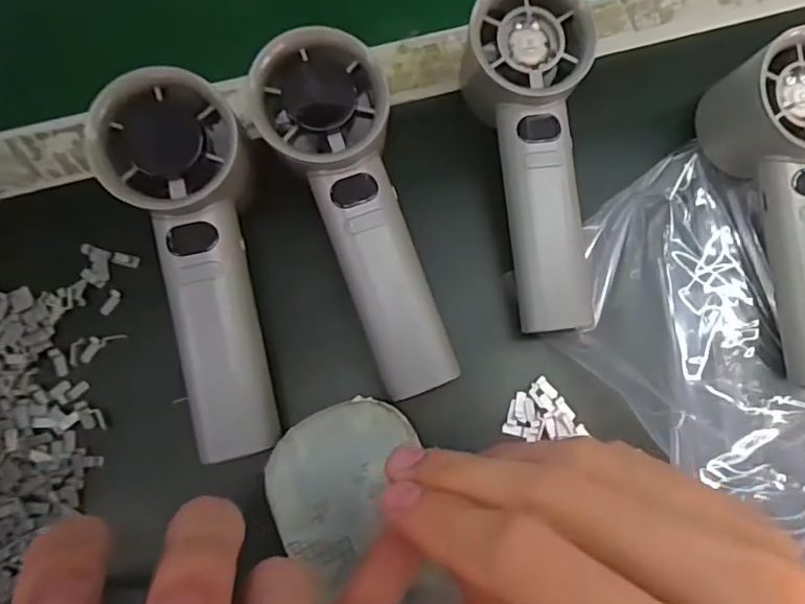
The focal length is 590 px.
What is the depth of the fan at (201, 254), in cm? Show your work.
Endpoints: (137, 69), (276, 442)
True size ≈ 16.9 cm
Size in the image = sqrt((276 - 137)^2 + (442 - 69)^2) = 398 px
Distance from the camera = focal length * true size / size in the image = 590 * 16.9 / 398 = 25.1 cm
